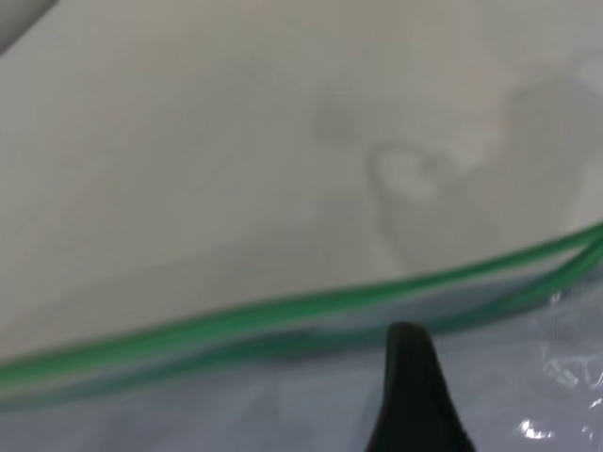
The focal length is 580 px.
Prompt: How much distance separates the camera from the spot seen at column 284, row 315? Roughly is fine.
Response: 31 cm from the camera.

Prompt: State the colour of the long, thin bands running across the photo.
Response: The long, thin bands are green.

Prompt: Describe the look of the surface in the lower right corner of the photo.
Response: It looks shiny, with small, bright white glints on a greyish surface.

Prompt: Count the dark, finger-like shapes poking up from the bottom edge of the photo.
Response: Just one.

